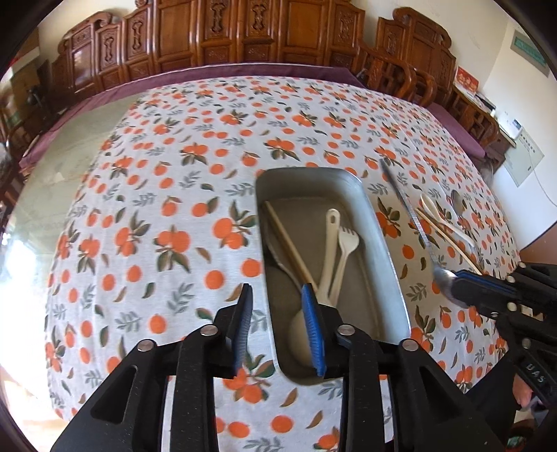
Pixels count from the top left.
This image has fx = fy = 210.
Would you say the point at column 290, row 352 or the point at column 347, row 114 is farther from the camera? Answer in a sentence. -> In this photo, of the point at column 290, row 352 and the point at column 347, row 114, the more distant one is the point at column 347, row 114.
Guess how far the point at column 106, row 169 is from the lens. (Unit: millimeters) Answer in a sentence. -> The distance from the camera to the point at column 106, row 169 is 280 mm.
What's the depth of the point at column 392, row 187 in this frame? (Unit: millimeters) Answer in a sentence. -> The image puts the point at column 392, row 187 at a depth of 308 mm.
